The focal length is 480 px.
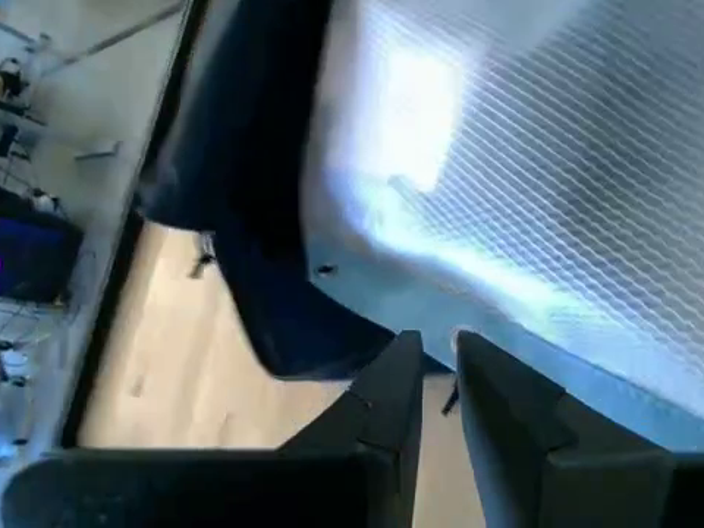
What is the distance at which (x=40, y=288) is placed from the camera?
2.835 m

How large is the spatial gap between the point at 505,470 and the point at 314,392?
0.237 meters

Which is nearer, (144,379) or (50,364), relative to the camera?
(144,379)

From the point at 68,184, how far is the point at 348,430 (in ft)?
12.469

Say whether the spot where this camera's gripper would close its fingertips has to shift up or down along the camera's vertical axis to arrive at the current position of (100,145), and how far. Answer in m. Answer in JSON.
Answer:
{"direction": "up", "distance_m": 0.759}

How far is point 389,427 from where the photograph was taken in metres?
0.062

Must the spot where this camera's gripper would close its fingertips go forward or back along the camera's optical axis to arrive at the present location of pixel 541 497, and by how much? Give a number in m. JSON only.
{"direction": "back", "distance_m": 0.049}

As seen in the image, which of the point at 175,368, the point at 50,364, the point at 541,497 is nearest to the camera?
the point at 541,497

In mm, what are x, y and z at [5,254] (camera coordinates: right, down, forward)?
(-1869, -50, 2727)

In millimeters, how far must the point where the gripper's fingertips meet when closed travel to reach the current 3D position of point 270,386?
242

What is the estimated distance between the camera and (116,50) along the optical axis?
11.108 ft

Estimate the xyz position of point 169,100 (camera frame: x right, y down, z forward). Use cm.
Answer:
(-19.7, -17.7, 53.4)

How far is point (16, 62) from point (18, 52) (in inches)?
3.44

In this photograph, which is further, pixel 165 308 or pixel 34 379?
pixel 34 379

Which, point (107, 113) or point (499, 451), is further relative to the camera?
point (107, 113)

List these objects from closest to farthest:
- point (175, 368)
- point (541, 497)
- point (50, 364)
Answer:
1. point (541, 497)
2. point (175, 368)
3. point (50, 364)

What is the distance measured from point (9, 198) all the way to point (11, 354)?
980 mm

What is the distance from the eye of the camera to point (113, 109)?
313.0cm

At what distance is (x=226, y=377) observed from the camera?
1.201 ft

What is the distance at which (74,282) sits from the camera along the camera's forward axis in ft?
9.369

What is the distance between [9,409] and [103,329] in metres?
3.105

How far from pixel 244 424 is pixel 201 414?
5.7cm

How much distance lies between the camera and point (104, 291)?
527 millimetres

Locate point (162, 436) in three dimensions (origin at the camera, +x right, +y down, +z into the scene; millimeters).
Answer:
(-157, 143, 407)

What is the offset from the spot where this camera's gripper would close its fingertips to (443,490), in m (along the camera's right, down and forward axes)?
(0.025, 0.090, 0.118)

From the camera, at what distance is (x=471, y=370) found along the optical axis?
0.286 ft

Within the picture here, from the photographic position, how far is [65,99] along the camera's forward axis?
12.618 feet
